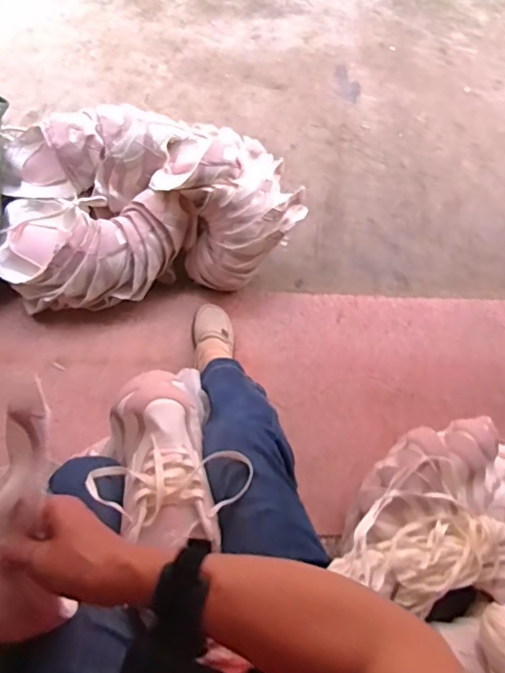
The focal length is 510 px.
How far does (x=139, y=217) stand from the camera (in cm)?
105.3

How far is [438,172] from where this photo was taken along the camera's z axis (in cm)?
149.4

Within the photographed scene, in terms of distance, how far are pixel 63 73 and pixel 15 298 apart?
811mm

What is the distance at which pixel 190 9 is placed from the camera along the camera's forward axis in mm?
1813

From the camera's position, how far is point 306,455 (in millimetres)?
1066

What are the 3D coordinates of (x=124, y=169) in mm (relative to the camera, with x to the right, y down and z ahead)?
(-275, -363, 1054)

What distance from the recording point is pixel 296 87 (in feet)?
5.26

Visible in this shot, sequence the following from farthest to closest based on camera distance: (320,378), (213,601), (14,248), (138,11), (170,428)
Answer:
(138,11) > (320,378) > (14,248) > (170,428) > (213,601)

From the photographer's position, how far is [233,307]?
115.7cm

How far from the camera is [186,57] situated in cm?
165.7

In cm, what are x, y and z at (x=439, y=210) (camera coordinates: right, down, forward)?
(53.2, -36.3, 141.0)

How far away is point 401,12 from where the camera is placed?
1934mm

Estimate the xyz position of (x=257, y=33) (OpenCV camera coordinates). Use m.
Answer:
(0.019, -1.145, 1.766)

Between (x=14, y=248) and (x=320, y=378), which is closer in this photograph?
(x=14, y=248)

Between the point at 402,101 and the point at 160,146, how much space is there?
102.7 cm

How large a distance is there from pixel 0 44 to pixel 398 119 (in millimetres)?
1339

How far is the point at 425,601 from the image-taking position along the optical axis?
0.85 meters

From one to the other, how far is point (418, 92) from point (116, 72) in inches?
41.16

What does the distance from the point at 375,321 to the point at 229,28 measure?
133.0cm

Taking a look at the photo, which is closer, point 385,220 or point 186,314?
point 186,314

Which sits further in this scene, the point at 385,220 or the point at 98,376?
the point at 385,220

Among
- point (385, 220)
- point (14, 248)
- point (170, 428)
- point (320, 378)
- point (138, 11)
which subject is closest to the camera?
point (170, 428)

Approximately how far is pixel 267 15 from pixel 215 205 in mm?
1268
